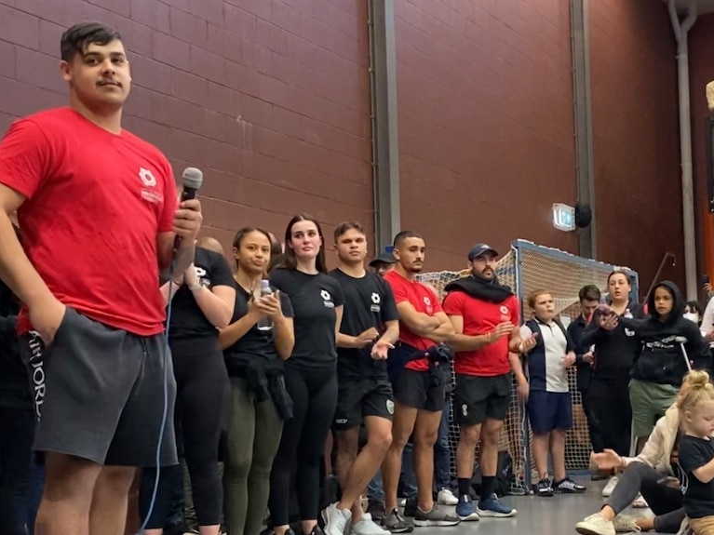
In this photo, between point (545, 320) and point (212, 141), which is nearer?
point (212, 141)

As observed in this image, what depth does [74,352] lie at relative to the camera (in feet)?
6.06

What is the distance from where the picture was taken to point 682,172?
42.1 feet

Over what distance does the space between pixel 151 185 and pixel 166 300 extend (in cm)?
34

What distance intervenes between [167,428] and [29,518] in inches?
69.9

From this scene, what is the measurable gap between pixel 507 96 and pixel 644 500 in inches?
199

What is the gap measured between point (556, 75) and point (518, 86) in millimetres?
992

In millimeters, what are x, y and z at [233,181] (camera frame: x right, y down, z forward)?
(-738, -510, 5597)

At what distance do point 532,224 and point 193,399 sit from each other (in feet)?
21.3

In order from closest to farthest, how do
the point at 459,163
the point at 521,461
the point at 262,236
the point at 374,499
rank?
the point at 262,236, the point at 374,499, the point at 521,461, the point at 459,163

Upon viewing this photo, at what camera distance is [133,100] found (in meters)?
4.99

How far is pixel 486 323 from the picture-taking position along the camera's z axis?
539cm

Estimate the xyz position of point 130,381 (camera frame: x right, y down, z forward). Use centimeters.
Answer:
(-47, 23, 193)

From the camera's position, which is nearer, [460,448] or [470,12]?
[460,448]

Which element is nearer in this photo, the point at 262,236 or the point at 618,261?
the point at 262,236

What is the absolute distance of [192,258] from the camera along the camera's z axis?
2.22 meters

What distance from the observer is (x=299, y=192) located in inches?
243

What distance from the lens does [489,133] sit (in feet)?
28.4

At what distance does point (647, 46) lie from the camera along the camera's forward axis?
12177 mm

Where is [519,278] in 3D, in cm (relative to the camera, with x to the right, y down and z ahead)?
(114, 8, 658)

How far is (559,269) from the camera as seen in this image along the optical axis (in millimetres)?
7452

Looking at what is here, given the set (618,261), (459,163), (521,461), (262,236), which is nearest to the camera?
(262,236)

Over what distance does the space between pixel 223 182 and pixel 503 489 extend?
2697mm
